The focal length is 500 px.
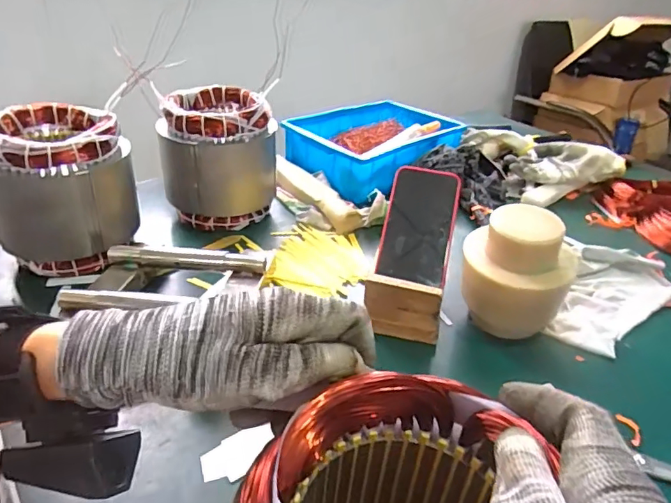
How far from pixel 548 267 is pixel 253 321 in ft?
1.183

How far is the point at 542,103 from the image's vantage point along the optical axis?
5.741ft

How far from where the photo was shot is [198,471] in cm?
39.1

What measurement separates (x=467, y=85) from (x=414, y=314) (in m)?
1.518

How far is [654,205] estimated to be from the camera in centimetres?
80.8

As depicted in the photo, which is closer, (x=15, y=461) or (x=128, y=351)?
(x=128, y=351)

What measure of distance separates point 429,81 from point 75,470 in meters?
1.711

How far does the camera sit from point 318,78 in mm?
1616

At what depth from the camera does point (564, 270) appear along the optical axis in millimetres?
493

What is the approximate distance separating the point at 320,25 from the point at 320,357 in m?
1.428

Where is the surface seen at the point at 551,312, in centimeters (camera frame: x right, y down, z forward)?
(22.0, 6.2, 51.1)

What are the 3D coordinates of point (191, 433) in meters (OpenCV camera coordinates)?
(-0.121, 0.153, 0.422)

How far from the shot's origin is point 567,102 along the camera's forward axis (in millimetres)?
1690

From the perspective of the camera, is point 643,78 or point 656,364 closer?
point 656,364

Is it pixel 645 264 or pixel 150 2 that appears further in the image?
pixel 150 2

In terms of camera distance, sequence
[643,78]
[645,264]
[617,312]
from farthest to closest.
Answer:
[643,78], [645,264], [617,312]

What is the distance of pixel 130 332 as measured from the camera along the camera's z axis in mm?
230

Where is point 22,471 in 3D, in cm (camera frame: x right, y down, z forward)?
(-16.4, 11.5, 26.3)

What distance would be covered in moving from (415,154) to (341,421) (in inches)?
24.40

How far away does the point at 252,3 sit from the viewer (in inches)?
46.44

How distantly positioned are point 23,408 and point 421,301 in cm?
35.8

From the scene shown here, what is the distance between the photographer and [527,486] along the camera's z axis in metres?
0.180

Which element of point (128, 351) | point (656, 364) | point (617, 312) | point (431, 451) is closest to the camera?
point (128, 351)
